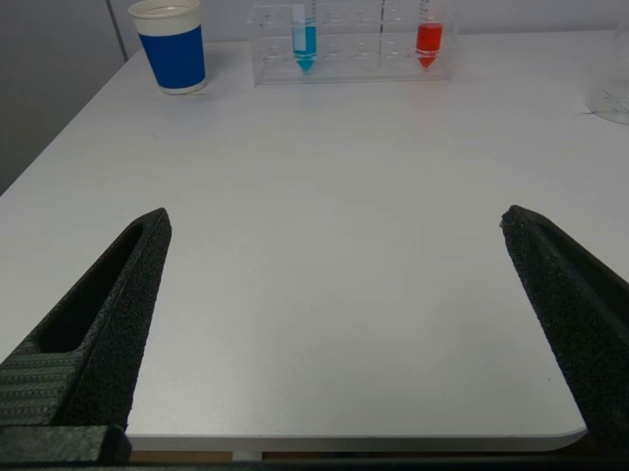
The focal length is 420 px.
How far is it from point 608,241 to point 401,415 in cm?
20.5

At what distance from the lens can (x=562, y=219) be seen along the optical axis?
0.320m

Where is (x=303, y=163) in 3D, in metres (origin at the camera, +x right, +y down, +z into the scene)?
(-0.010, -0.067, 0.389)

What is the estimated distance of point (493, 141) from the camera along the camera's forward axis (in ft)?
1.325

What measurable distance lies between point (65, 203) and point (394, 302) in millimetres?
290

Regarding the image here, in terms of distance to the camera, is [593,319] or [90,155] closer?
[593,319]

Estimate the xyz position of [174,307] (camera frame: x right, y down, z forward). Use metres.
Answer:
(-0.091, 0.047, 0.272)

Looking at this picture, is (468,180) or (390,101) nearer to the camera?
(468,180)

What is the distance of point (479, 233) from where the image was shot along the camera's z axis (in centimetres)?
31.3

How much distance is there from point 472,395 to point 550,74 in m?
0.454

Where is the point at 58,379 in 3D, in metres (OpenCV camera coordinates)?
(-0.041, 0.023, 0.067)

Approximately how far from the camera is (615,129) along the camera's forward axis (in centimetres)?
41.5

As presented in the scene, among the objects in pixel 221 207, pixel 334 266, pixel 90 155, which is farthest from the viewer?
pixel 90 155

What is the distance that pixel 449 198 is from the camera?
0.344m

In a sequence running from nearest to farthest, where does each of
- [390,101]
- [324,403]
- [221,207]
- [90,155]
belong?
[324,403], [221,207], [90,155], [390,101]

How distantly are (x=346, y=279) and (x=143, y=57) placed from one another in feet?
1.701

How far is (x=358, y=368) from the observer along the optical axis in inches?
9.29

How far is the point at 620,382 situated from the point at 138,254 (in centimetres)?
10.0

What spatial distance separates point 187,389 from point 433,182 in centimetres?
25.2

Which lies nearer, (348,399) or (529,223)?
(529,223)

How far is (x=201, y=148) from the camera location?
41.6 cm

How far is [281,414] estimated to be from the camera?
218mm

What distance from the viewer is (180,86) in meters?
0.502
